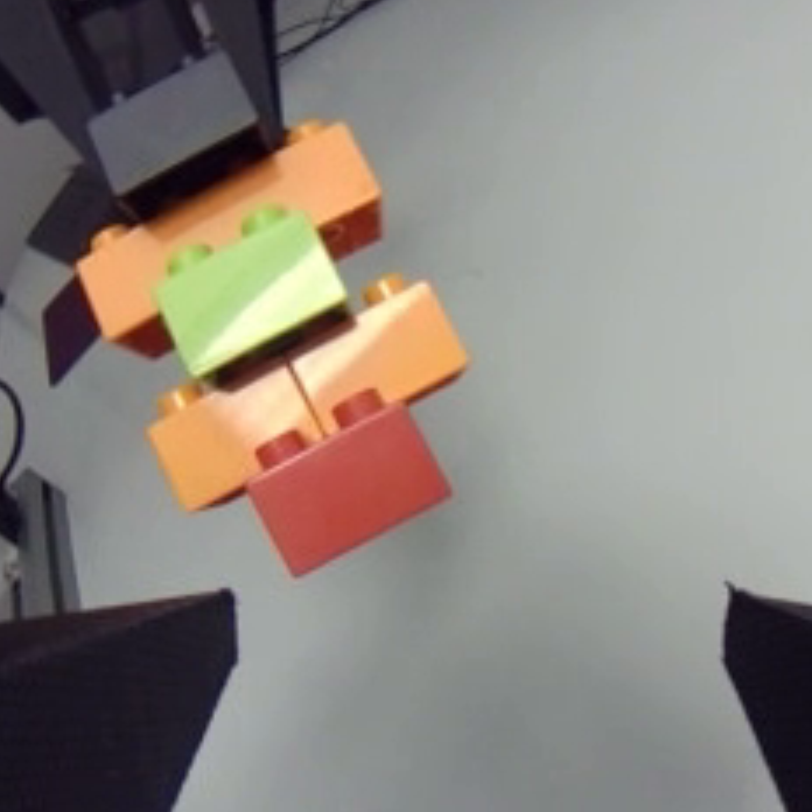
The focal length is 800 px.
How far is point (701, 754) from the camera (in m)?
0.221
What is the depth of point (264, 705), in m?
0.322
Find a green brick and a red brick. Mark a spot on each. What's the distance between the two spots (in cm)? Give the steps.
Green brick: pixel (253, 285), depth ≈ 13.4 cm
Red brick: pixel (348, 491), depth ≈ 13.4 cm
Gap across the image ≈ 4.0 cm
Depth gap = 13.4 - 13.4 = 0.0 cm
Straight-line distance = √(gap across the image² + depth gap²) = √(4.0² + 0.0²) = 4.0 cm
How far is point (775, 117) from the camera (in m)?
0.387
